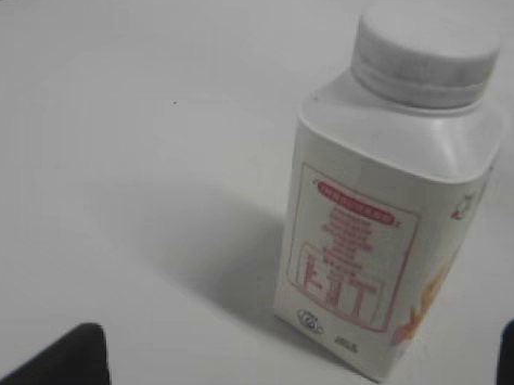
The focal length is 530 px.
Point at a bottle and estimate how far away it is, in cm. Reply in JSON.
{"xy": [384, 243], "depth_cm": 15.9}
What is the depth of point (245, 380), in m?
0.189
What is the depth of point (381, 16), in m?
0.148
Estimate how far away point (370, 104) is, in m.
0.146
